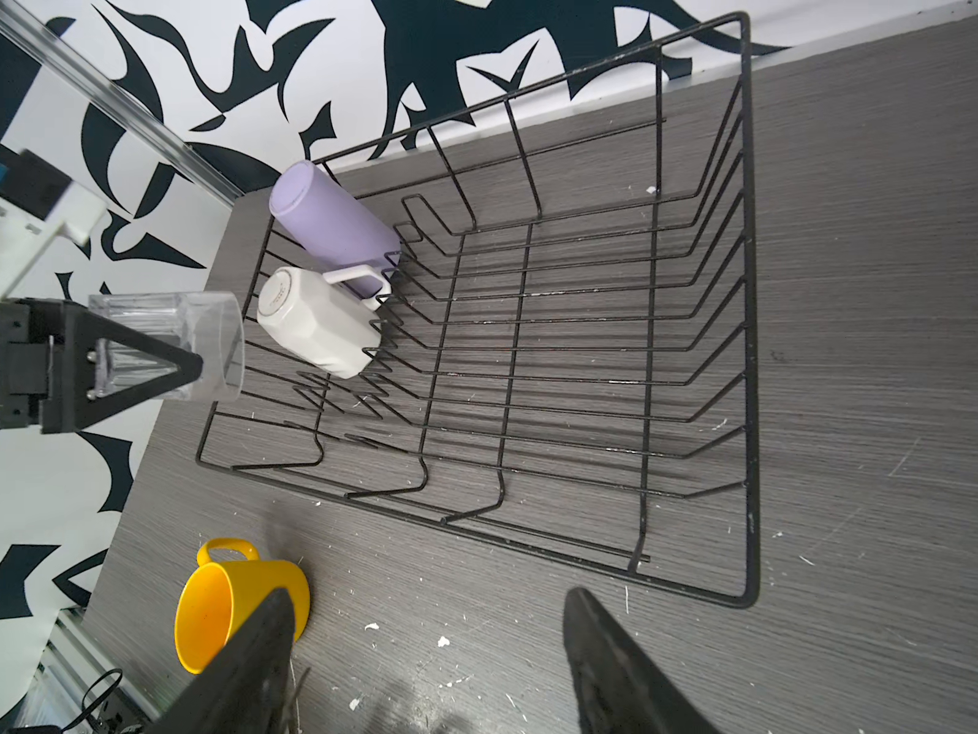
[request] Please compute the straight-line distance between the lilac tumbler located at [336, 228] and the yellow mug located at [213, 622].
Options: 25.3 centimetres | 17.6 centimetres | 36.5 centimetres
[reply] 36.5 centimetres
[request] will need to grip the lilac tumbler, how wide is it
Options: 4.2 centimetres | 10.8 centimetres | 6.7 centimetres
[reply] 6.7 centimetres
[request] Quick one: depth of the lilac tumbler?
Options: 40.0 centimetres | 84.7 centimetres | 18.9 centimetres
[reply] 40.0 centimetres
